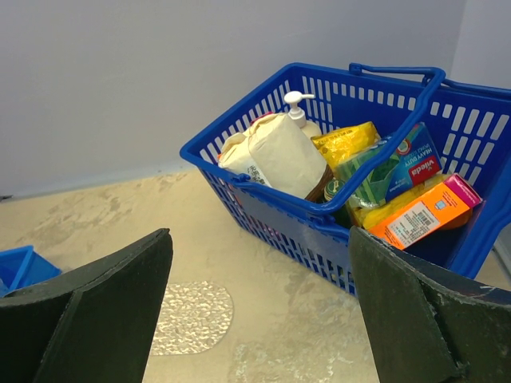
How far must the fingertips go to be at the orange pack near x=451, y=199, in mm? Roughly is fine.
299 millimetres
